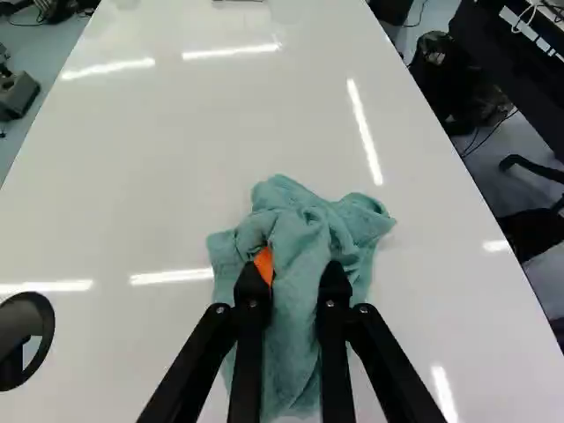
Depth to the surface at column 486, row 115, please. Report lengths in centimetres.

The range from the camera to the surface at column 486, row 115 is 122.5 centimetres.

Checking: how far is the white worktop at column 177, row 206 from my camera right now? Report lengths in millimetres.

Looking through the camera, the white worktop at column 177, row 206 is about 244 millimetres away.

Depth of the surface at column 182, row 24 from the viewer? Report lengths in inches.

The surface at column 182, row 24 appears at a camera distance of 16.1 inches.

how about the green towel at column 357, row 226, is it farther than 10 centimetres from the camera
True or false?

true

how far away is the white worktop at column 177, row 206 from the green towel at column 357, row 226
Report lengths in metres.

The distance from the green towel at column 357, row 226 to the white worktop at column 177, row 206 is 0.200 metres.

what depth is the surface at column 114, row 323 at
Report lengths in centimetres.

Seen from the camera, the surface at column 114, row 323 lies at a depth of 19.4 centimetres.

